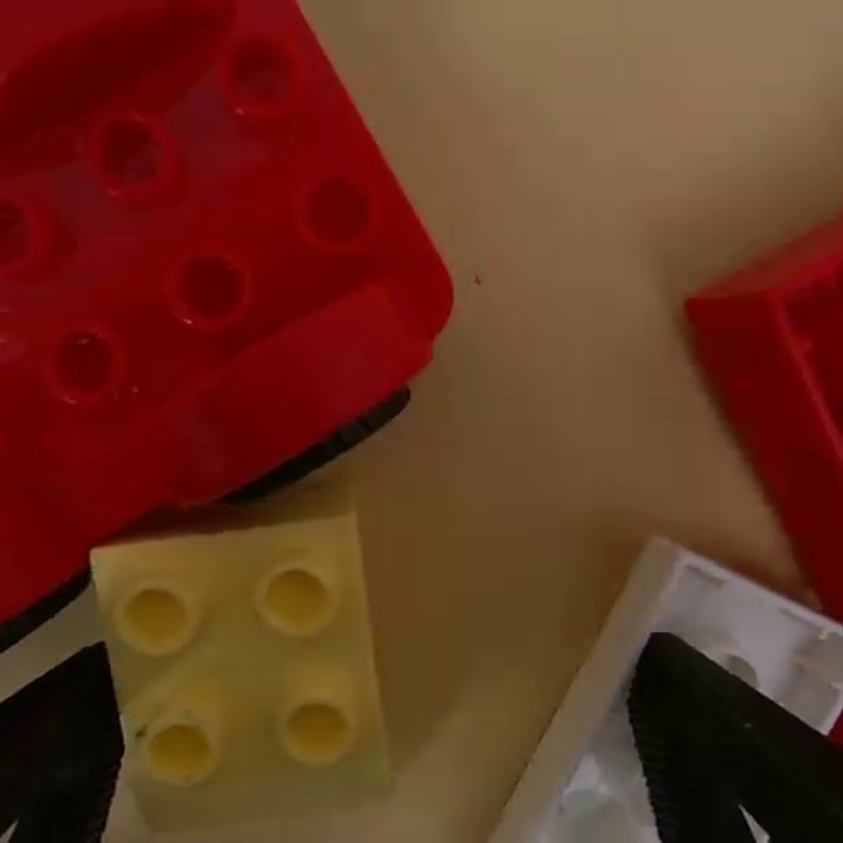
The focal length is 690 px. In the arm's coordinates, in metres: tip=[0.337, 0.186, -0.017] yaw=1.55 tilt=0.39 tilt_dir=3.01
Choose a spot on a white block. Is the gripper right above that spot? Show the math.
White block: at (580, 794)
Where the gripper would land: (382, 676)
Offset right in the picture ≈ 0.029 m
Offset up in the picture ≈ -0.019 m
Picture right, in the arm's axes = (cos(yaw), sin(yaw)) = (cos(1.55), sin(1.55)) = (0.021, 1.000)
Picture up, in the arm's axes = (-sin(yaw), cos(yaw)) = (-1.000, 0.021)
Move = offset right · picture right + offset up · picture up = 0.029 · (0.021, 1.000) + (-0.019) · (-1.000, 0.021) = (0.020, 0.029) m
Target = tip + move = (0.337, 0.186) + (0.020, 0.029) = (0.357, 0.215) m
Length of the move = √(0.020² + 0.029²) = 0.035 m
Lined up (within 0.02 m)? 0.035 ≥ 0.02, so no
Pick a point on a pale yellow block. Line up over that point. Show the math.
Pale yellow block: at (236, 622)
Where the gripper would land: (382, 676)
Offset right in the picture ≈ -0.017 m
Offset up in the picture ≈ 0.013 m
Picture right, in the arm's axes = (cos(yaw), sin(yaw)) = (cos(1.55), sin(1.55)) = (0.021, 1.000)
Picture up, in the arm's axes = (-sin(yaw), cos(yaw)) = (-1.000, 0.021)
Move = offset right · picture right + offset up · picture up = -0.017 · (0.021, 1.000) + 0.013 · (-1.000, 0.021) = (-0.013, -0.017) m
Target = tip + move = (0.337, 0.186) + (-0.013, -0.017) = (0.324, 0.169) m
Length of the move = √((-0.013)² + (-0.017)²) = 0.021 m
Lined up already (within 0.02 m)? 0.021 ≥ 0.02, so no
